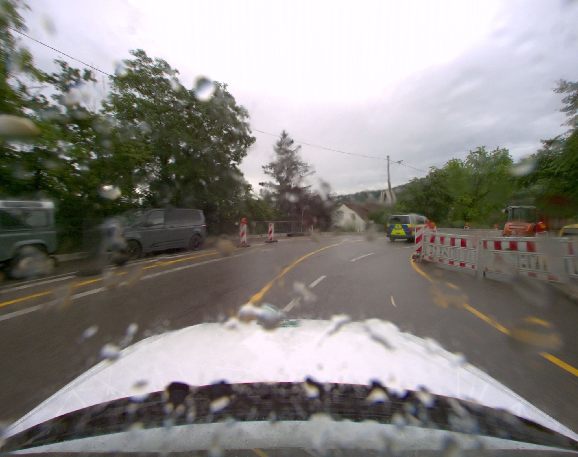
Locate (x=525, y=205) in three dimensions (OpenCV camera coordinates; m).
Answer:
(13.84, -1.36, 16.84)

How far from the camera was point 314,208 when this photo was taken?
2773 cm

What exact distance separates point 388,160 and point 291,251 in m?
25.3

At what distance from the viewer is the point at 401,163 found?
33.6 metres

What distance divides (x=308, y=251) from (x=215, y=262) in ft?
15.3

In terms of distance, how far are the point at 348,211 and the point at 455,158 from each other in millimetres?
20261

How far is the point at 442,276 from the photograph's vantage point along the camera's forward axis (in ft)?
30.7

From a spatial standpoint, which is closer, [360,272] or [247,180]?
[360,272]

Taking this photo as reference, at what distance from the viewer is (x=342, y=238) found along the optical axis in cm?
2085

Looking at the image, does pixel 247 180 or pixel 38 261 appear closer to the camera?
pixel 38 261

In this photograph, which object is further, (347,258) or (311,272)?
(347,258)

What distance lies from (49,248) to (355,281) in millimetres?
8430

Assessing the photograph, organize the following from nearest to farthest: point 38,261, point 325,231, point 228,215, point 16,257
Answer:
point 16,257
point 38,261
point 228,215
point 325,231

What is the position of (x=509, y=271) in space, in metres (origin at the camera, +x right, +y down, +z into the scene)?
(5.64, 1.08, 7.42)

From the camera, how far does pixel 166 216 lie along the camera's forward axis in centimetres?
1080

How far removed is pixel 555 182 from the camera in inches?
501

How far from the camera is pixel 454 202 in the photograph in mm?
43212

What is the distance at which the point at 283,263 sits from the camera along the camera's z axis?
9.35 metres

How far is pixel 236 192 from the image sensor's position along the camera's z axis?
1928cm

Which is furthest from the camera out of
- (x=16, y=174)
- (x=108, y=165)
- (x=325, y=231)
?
(x=325, y=231)

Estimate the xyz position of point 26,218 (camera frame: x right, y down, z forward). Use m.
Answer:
(-6.95, -0.25, 6.87)

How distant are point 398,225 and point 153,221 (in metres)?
15.5

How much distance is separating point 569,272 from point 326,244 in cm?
1017
